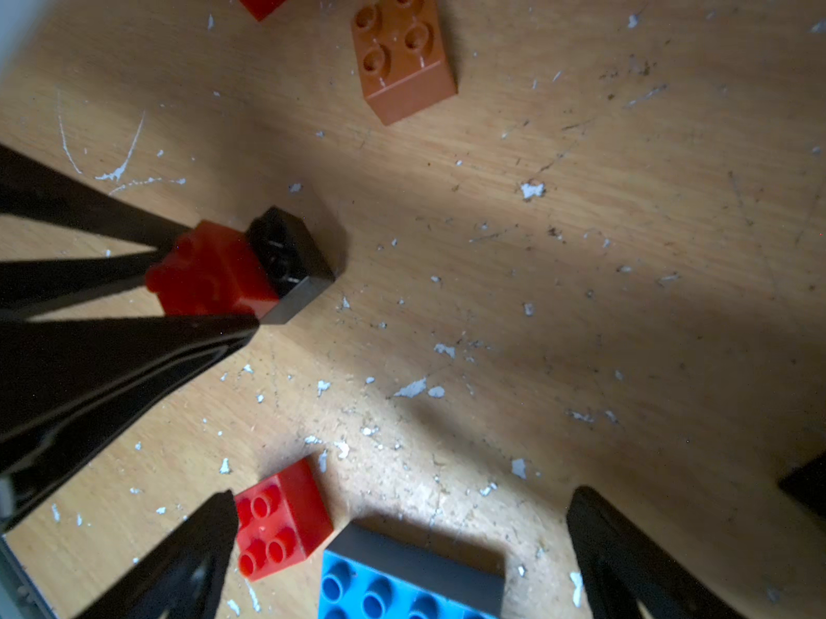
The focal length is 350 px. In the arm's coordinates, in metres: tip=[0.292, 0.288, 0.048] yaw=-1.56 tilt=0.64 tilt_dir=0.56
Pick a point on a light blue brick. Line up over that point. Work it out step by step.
Light blue brick: at (389, 582)
Where the gripper would land: (435, 459)
Error right in the image ≈ -0.011 m
Error up in the image ≈ -0.034 m
Image right, in the arm's axes = (cos(yaw), sin(yaw)) = (cos(-1.56), sin(-1.56)) = (0.011, -1.000)
Image up, in the arm's axes = (-sin(yaw), cos(yaw)) = (1.000, 0.011)
Move = error right · image right + error up · image up = -0.011 · (0.011, -1.000) + (-0.034) · (1.000, 0.011) = (-0.034, 0.011) m
Goal = tip + move = (0.292, 0.288) + (-0.034, 0.011) = (0.258, 0.299) m
Distance to move = √((-0.034)² + 0.011²) = 0.036 m
Lined up already (within 0.02 m)? 0.036 ≥ 0.02, so no
